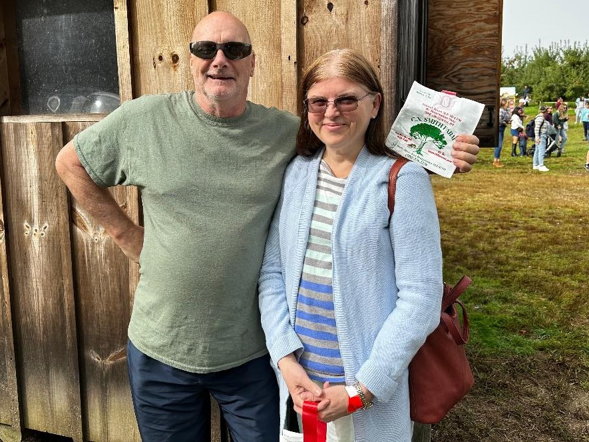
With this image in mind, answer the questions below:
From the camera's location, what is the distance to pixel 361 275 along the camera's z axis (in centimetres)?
166

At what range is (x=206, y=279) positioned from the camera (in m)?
1.95

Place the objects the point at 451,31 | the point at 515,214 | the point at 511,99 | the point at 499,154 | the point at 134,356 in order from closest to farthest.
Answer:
the point at 134,356, the point at 451,31, the point at 515,214, the point at 499,154, the point at 511,99

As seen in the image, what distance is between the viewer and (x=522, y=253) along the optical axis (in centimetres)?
767

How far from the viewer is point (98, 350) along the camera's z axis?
2.98m

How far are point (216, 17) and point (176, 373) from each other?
120cm

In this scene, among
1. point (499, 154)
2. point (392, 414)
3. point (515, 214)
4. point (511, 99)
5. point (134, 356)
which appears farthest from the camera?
point (511, 99)

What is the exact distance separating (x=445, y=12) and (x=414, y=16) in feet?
0.68

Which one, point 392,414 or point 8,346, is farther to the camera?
point 8,346

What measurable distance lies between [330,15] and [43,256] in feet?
5.96

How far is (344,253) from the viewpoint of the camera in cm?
167

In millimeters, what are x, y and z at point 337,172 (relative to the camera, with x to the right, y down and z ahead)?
(128, -145, 1789)

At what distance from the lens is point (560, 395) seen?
4151 millimetres

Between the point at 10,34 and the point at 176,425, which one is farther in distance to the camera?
the point at 10,34

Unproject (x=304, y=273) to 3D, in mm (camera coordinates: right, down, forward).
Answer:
(29, 155, 1744)

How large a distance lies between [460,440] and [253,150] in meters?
2.47

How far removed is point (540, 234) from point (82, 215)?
7419mm

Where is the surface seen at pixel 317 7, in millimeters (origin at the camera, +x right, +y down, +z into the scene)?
(91, -863, 2405)

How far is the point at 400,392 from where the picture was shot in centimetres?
171

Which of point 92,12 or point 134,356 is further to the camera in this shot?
point 92,12

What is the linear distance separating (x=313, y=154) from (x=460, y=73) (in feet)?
3.93

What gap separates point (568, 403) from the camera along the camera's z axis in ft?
13.3

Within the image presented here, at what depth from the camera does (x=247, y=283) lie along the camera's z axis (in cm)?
196
